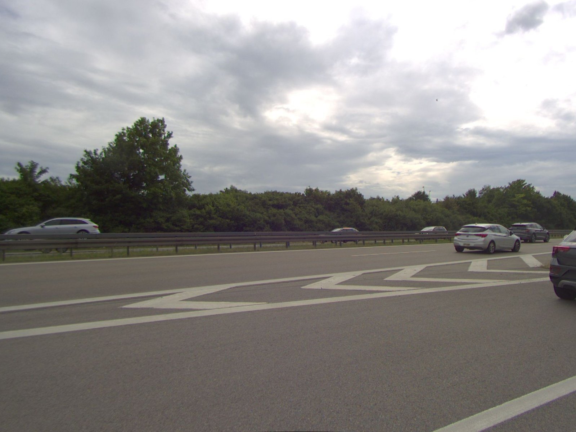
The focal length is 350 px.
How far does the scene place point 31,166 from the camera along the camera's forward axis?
104 ft

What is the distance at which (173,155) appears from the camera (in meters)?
37.6

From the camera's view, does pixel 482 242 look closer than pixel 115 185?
Yes

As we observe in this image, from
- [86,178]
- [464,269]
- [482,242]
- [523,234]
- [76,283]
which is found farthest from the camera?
[86,178]

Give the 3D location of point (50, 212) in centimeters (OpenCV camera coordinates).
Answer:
(-1984, -24, 3047)

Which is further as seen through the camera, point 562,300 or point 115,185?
point 115,185

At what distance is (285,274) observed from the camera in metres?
8.95

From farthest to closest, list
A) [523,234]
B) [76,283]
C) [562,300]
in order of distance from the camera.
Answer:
[523,234] > [76,283] > [562,300]

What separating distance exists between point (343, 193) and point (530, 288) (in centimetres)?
4606

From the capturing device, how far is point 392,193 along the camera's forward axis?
68309mm

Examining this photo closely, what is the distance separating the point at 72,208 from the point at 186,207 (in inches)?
403

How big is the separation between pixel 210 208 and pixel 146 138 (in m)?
9.44

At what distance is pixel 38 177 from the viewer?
31.3 metres

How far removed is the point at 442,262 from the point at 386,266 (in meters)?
2.59

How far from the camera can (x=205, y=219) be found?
36.4m

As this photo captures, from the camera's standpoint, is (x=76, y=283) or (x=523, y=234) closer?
(x=76, y=283)

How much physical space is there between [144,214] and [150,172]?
3.89 meters

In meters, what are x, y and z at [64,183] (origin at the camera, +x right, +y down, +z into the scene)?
(-20.23, -2.82, 33.02)

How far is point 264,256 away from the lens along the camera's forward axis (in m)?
13.8

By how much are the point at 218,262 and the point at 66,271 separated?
13.5 feet

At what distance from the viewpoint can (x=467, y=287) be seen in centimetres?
759

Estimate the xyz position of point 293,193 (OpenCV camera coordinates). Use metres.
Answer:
(0.81, -2.97, 48.31)

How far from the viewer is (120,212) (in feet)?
109
